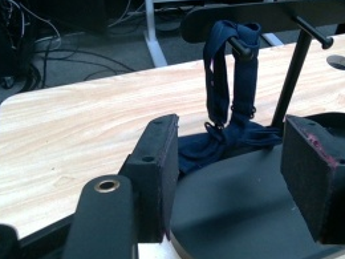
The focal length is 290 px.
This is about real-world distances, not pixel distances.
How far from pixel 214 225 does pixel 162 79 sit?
254mm

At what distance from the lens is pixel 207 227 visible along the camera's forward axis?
11.33 inches

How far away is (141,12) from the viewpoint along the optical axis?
1924 millimetres

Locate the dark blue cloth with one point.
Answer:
(227,105)

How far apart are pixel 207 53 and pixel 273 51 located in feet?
1.235

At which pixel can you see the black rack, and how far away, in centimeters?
[320,13], 21.4 centimeters

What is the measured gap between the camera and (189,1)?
1978 mm

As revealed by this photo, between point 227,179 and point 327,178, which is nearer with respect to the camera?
point 327,178

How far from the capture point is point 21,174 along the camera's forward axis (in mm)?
345

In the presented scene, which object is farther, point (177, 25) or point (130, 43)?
point (177, 25)

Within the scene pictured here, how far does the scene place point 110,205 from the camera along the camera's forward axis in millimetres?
63

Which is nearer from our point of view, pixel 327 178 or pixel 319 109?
pixel 327 178

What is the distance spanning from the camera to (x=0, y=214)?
31.2 cm

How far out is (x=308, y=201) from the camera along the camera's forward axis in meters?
0.080

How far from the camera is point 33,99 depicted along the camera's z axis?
43.5 centimetres

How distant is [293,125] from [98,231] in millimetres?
66

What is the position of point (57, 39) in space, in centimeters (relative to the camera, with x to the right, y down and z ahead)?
(-67.3, -53.5, 176.7)

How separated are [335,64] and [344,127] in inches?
6.80

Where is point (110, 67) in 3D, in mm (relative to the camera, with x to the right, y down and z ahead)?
(-323, -333, 1568)
